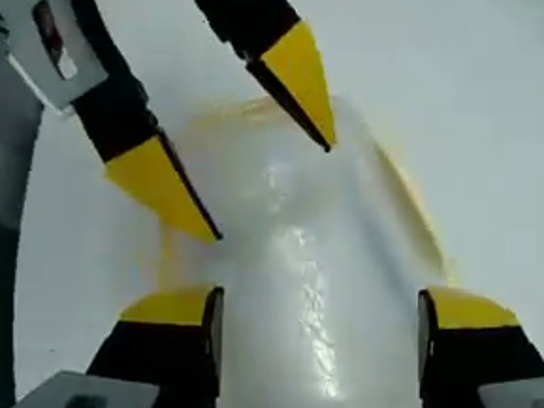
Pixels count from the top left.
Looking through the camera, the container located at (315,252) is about 0.24 m away.
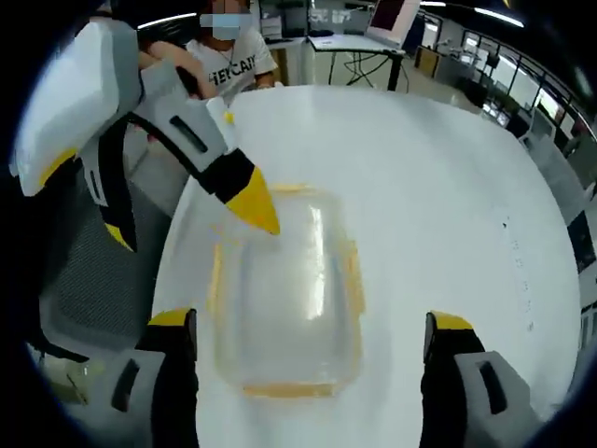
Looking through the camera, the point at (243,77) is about 0.59 m away.
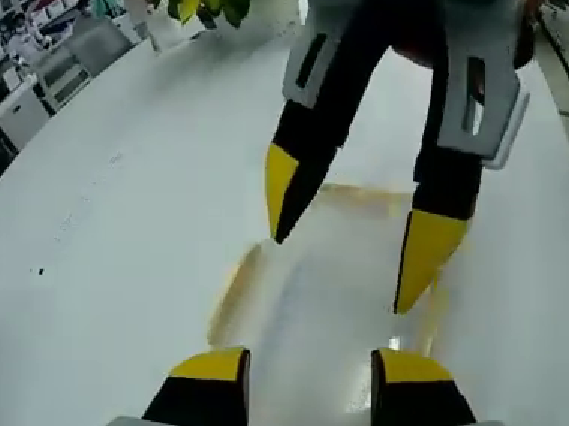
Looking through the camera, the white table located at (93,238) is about 0.35 m away.
